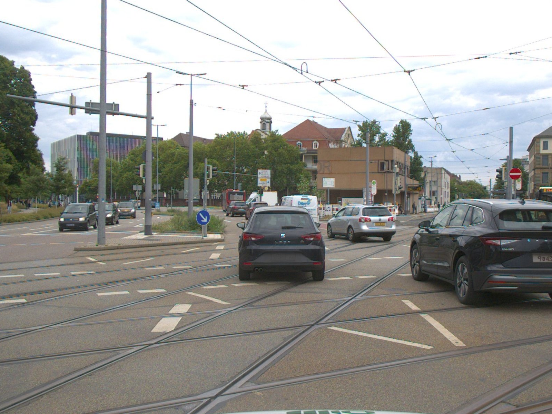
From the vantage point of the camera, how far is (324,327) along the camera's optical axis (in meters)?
6.90

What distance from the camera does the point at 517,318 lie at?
7.36 meters

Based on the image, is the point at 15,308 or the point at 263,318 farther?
the point at 15,308

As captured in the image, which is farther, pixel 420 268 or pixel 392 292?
pixel 420 268

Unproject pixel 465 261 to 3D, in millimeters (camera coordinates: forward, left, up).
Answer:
(8623, -2979, -815)

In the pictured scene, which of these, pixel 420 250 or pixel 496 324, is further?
pixel 420 250

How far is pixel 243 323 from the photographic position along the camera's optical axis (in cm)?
715

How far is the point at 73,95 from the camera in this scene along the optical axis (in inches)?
1025

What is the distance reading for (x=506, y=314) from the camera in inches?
301

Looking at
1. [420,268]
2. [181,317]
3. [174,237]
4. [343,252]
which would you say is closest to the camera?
[181,317]

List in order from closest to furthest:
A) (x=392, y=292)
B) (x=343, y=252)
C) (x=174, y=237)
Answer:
(x=392, y=292)
(x=343, y=252)
(x=174, y=237)

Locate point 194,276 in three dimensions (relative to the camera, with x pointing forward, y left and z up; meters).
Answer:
(11.58, 1.68, -1.37)

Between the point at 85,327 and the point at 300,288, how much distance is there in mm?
4176

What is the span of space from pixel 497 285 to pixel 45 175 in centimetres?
5443

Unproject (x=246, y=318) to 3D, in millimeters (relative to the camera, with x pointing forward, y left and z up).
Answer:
(7472, 386, -1420)

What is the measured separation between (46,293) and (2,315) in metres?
1.71

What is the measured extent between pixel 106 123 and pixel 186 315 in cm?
1287

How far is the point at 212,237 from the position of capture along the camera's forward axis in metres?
25.1

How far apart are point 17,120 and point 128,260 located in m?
52.1

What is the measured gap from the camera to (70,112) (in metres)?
26.1

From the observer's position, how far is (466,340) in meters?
6.18

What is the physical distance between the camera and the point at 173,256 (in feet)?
51.7

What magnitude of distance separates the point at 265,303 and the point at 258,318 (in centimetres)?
117
